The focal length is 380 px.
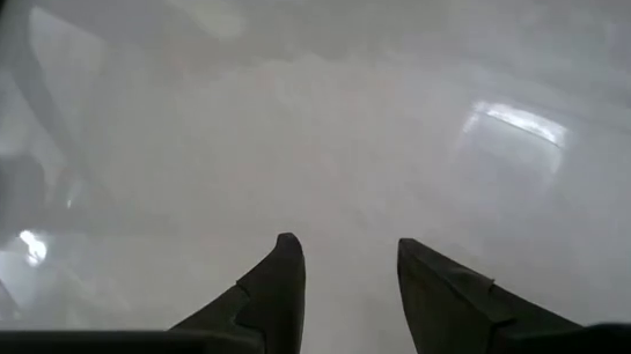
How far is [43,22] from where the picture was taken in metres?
0.369

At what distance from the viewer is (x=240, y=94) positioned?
23.1 cm

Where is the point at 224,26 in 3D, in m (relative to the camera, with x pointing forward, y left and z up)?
(0.248, 0.060, 0.100)

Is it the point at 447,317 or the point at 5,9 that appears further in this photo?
the point at 5,9

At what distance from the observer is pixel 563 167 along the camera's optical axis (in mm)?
145

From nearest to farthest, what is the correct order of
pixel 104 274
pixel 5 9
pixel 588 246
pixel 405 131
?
pixel 588 246 < pixel 405 131 < pixel 104 274 < pixel 5 9

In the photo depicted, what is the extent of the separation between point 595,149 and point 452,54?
0.071 meters

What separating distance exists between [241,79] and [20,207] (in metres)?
0.266

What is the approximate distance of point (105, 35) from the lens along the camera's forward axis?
1.027ft

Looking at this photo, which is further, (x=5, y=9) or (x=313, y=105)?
(x=5, y=9)

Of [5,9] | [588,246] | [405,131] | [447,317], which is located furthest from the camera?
[5,9]

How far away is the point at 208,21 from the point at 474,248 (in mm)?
219

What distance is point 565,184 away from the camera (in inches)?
5.67

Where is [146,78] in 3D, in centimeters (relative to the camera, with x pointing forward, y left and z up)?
(27.9, 12.6, 7.4)

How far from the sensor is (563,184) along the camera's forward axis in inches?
5.69

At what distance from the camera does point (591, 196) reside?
0.140 meters

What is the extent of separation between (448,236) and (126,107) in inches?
9.85

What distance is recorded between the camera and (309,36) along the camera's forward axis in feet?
0.700

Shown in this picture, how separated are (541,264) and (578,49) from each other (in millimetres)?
88

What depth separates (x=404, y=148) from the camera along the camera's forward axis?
0.581 feet

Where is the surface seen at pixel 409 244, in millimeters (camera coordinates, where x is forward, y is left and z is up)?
(99, -25, -18)
